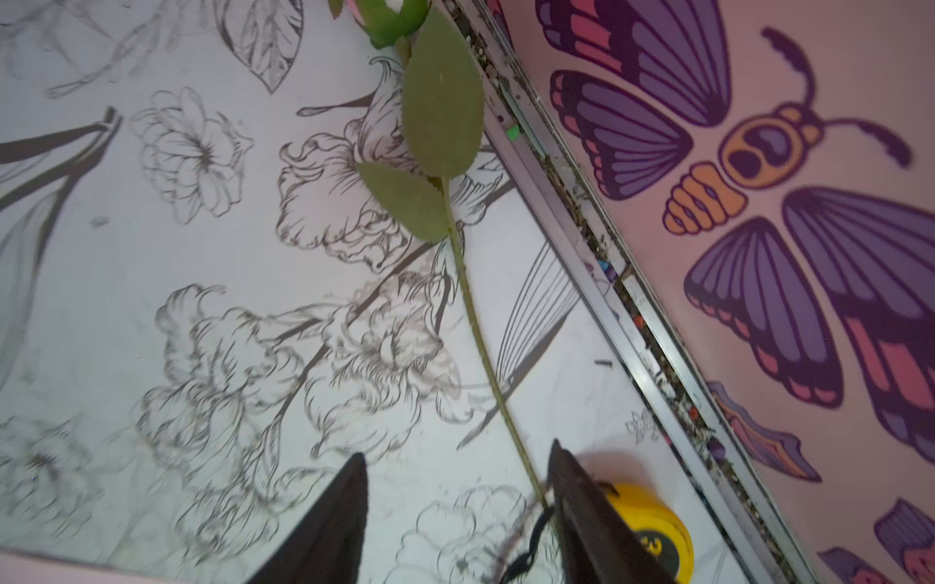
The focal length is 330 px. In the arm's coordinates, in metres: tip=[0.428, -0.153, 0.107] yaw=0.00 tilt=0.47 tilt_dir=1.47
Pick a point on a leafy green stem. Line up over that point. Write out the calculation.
Leafy green stem: pixel (453, 224)
Spot straight below the gripper: (447, 379)
Gap right in the image ~ 0.004 m
Gap up in the image ~ 0.083 m
Image right, in the arm's axes = (cos(yaw), sin(yaw)) = (cos(0.00), sin(0.00)) = (1.000, 0.000)
Image up, in the arm's axes = (-sin(yaw), cos(yaw)) = (0.000, 1.000)
Move = gap right * image right + gap up * image up = 0.004 * (1.000, 0.000) + 0.083 * (0.000, 1.000) = (0.004, 0.083) m
Goal = tip + move = (0.428, -0.153) + (0.004, 0.083) = (0.432, -0.070) m
Length of the move = sqrt(0.004**2 + 0.083**2) = 0.083 m
Already lined up (within 0.02 m)? 0.083 >= 0.02, so no
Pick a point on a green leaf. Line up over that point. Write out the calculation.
Green leaf: pixel (443, 90)
Spot straight below the gripper: (447, 379)
Gap right in the image ~ -0.002 m
Gap up in the image ~ 0.139 m
Image right, in the arm's axes = (cos(yaw), sin(yaw)) = (cos(0.00), sin(0.00)) = (1.000, 0.000)
Image up, in the arm's axes = (-sin(yaw), cos(yaw)) = (0.000, 1.000)
Move = gap right * image right + gap up * image up = -0.002 * (1.000, 0.000) + 0.139 * (0.000, 1.000) = (-0.002, 0.139) m
Goal = tip + move = (0.428, -0.153) + (-0.002, 0.139) = (0.426, -0.014) m
Length of the move = sqrt((-0.002)**2 + 0.139**2) = 0.139 m
Already lined up (within 0.02 m)? 0.139 >= 0.02, so no
